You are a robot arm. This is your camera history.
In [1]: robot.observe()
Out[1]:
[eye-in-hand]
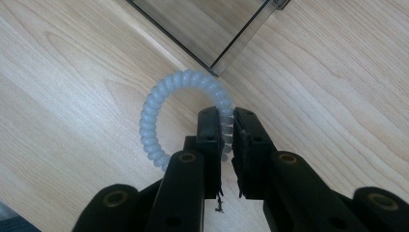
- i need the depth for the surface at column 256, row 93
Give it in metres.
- About 0.176 m
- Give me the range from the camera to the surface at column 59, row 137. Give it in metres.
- About 0.167 m
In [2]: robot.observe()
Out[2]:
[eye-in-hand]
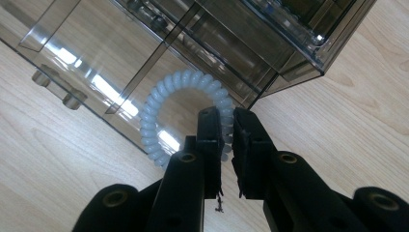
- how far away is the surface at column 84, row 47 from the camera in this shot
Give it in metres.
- About 0.184 m
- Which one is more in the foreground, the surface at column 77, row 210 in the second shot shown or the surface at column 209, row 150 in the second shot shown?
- The surface at column 209, row 150 in the second shot shown
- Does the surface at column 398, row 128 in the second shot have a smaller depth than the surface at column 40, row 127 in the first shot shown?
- No
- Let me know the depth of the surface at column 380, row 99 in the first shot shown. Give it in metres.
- About 0.182 m
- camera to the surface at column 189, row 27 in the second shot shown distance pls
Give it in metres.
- About 0.195 m
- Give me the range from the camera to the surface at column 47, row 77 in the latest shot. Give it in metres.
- About 0.129 m
